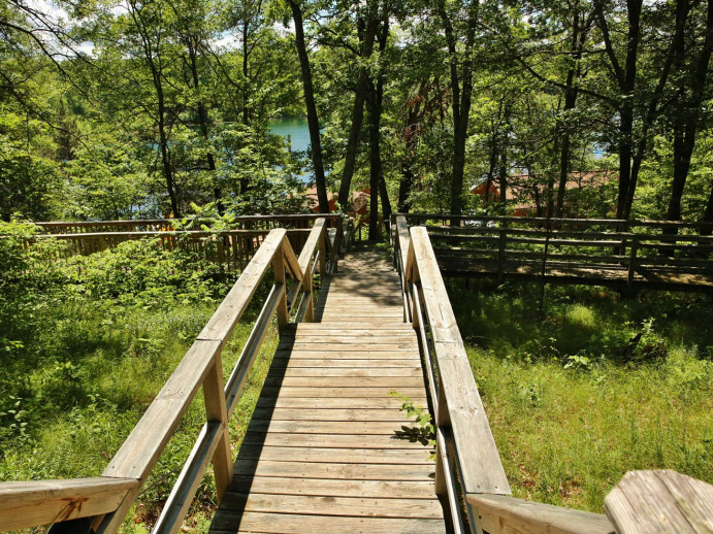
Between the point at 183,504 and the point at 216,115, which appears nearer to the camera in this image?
the point at 183,504

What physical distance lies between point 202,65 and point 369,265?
14009 millimetres

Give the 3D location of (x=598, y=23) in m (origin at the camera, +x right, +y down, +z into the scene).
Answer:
(5.68, -5.74, 10.99)

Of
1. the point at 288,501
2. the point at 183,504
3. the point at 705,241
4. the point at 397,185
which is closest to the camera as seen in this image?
the point at 183,504

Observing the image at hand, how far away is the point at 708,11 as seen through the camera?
33.9 feet

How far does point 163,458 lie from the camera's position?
371 centimetres

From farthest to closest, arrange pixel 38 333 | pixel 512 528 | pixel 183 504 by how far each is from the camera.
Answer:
1. pixel 38 333
2. pixel 183 504
3. pixel 512 528

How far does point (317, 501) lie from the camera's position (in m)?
2.59

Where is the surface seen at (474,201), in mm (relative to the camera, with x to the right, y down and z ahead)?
(4791, -2683, 18927)

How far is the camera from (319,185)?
13.3m

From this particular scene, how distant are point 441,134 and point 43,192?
12758 mm

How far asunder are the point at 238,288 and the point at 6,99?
7998 millimetres

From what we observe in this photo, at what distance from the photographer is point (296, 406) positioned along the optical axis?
3.52 m

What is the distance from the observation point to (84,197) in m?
17.2

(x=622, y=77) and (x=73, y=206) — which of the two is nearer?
(x=622, y=77)

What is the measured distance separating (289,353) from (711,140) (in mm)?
16273

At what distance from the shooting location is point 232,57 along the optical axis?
58.7 ft

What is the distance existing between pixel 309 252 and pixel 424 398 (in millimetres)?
2606

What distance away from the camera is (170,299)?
7.56 meters

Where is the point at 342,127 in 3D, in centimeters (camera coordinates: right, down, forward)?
(-52, -493, 1613)

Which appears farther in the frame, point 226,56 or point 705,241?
point 226,56

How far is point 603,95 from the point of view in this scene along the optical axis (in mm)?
11024

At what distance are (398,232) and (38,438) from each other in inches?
207
